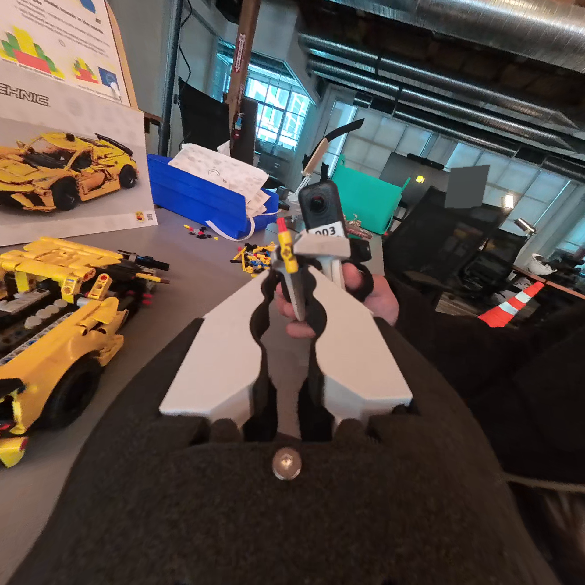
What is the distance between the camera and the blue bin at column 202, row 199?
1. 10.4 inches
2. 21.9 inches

2. 21.9 inches

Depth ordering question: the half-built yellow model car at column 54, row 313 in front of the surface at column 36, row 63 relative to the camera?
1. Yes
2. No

1. Yes

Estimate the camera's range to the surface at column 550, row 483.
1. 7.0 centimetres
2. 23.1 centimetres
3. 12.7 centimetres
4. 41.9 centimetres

2. 23.1 centimetres

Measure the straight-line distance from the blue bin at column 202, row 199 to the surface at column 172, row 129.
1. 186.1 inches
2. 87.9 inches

1. 186.1 inches

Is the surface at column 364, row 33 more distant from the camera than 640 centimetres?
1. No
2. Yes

1. No

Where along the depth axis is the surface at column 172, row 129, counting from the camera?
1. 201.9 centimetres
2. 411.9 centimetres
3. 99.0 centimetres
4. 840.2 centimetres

2. 411.9 centimetres

